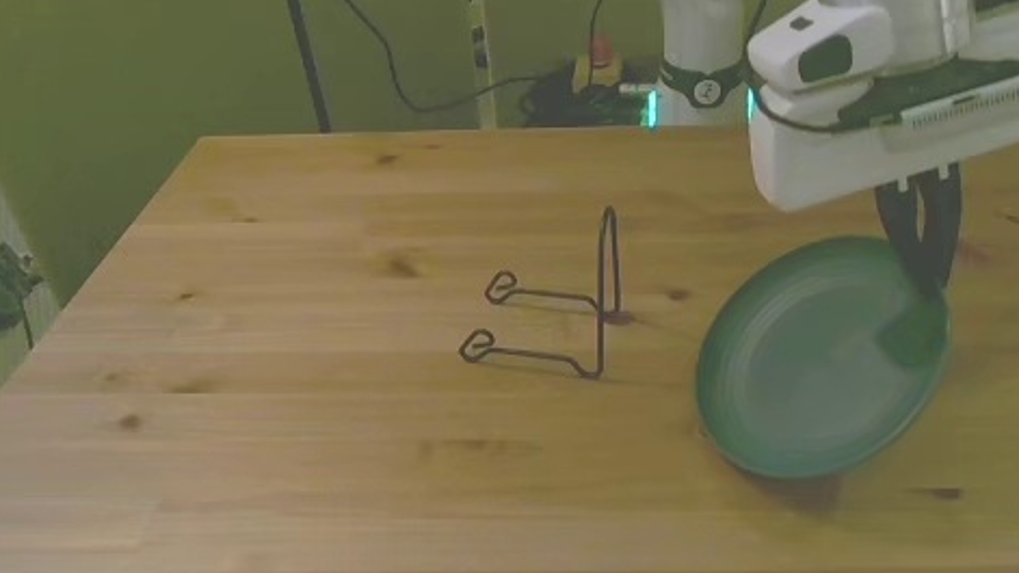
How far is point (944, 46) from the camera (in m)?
0.464
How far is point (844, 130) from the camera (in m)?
0.503
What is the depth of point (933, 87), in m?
0.502
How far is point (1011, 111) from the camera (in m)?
0.510
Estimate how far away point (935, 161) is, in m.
0.516
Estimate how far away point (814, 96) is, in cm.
48.2
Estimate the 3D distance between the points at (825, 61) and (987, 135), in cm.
12.6
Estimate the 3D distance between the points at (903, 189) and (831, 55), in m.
0.114
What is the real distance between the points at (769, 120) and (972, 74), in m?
0.128
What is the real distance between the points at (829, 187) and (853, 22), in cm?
10.3
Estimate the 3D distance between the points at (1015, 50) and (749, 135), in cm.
16.2
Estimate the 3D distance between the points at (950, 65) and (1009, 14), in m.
0.057
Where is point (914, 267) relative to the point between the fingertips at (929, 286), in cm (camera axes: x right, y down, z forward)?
-1.8, -1.5, -2.0
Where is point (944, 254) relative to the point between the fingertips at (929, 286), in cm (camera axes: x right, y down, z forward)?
0.1, -2.3, -2.0
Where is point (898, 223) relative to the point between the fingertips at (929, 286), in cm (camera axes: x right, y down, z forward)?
-3.3, -4.4, -3.2
